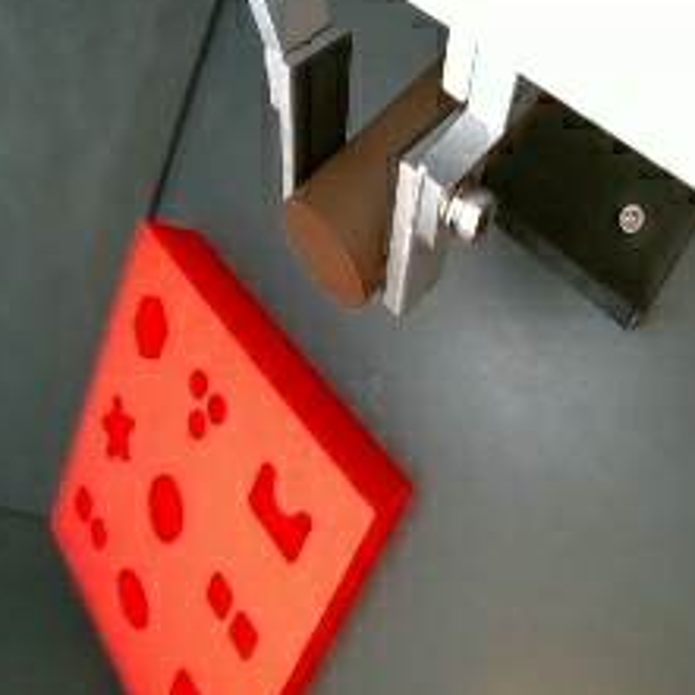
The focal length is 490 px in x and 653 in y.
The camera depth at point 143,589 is 38 cm.
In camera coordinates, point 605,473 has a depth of 24 cm.
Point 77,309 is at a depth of 42 cm.
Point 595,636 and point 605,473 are 6 cm apart.
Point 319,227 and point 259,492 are 19 cm apart.
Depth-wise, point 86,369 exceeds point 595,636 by 20 cm.
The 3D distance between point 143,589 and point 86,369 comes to 17 cm.
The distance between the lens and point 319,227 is 14 cm.
